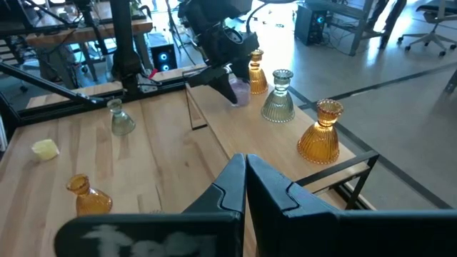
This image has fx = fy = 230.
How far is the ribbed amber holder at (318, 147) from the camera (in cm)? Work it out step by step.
Real size ≈ 9.9 cm
Edges: (316, 162), (322, 100)
Size in the image = √((322 − 316)² + (162 − 100)²) = 62 px
Distance = focal length × real size / size in the image = 230 × 9.9 / 62 = 36.7 cm
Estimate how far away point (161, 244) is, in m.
0.034
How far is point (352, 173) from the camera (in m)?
0.342
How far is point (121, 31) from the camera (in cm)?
64.8
